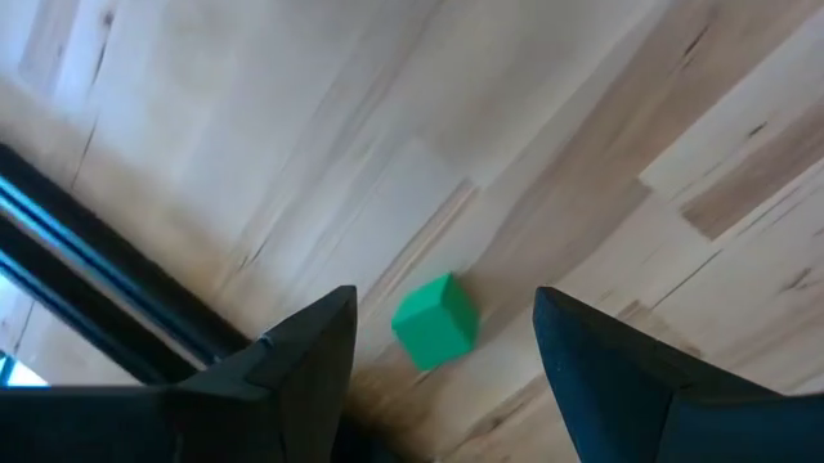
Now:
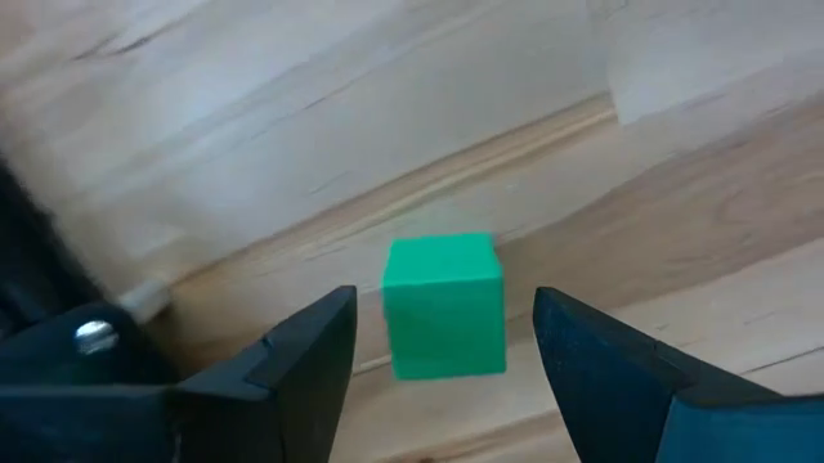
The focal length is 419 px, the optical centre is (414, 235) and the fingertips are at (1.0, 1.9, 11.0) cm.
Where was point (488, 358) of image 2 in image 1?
[450, 346]
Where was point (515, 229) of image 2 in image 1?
[462, 266]
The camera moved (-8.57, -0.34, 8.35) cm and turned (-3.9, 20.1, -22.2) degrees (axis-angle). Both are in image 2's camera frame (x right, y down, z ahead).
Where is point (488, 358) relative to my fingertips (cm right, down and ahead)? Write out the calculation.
Match in image 1: (450, 346)
Lens distortion: small
With the camera's turn undone = (450, 346) rotated by (3.9, -20.1, 22.2) degrees = (263, 298)
Shift in x = 263 - 488 = -225 px
Pixels from centre = 263 - 414 = -151 px
Depth = (focal length · move right - pixels from centre · move ahead) / shift = (419 · (-8.57) - (-151) · 8.35) / (-225) = (-3590.83 - (-1260.85)) / (-225) = -2329.98 / (-225) = 10.4 cm
Right of the camera = (x - centre x) · depth / focal length = (488 - 414) · 10.4 / 419 = 1.8 cm
Down from the camera = (y - centre y) · depth / focal length = (358 - 235) · 10.4 / 419 = 3.1 cm
Offset = (right, down, depth) - fingertips = (1.8, 3.1, 10.4) - (1.0, 1.9, 11.0) = (0.8, 1.2, -0.6) cm
If I closed now, would that point be between the fingertips? yes
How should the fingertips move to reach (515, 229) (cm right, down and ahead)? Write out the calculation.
Match in image 1: (462, 266)
Lens distortion: small
With the camera's turn undone = (462, 266) rotated by (3.9, -20.1, 22.2) degrees = (306, 226)
Shift in x = 306 - 515 = -209 px
Pixels from centre = 306 - 414 = -108 px
Depth = (focal length · move right - pixels from centre · move ahead) / shift = (419 · (-8.57) - (-108) · 8.35) / (-209) = (-3590.83 - (-901.8)) / (-209) = -2689.03 / (-209) = 12.9 cm
Right of the camera = (x - centre x) · depth / focal length = (515 - 414) · 12.9 / 419 = 3.1 cm
Down from the camera = (y - centre y) · depth / focal length = (229 - 235) · 12.9 / 419 = -0.2 cm
Offset = (right, down, depth) - fingertips = (3.1, -0.2, 12.9) - (1.0, 1.9, 11.0) = (2.1, -2.1, 1.9) cm
If I closed now, would that point be between the fingertips? no
